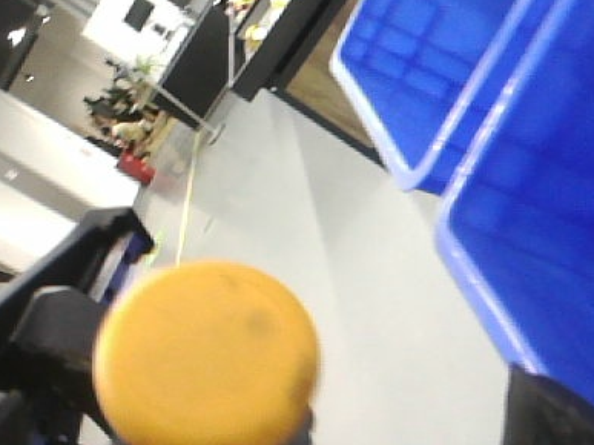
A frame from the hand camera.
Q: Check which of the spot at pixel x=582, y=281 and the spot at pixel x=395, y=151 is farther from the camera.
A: the spot at pixel x=395, y=151
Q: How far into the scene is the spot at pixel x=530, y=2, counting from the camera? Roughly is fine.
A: around 443 mm
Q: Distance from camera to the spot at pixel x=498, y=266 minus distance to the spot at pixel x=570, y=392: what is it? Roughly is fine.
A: around 280 mm
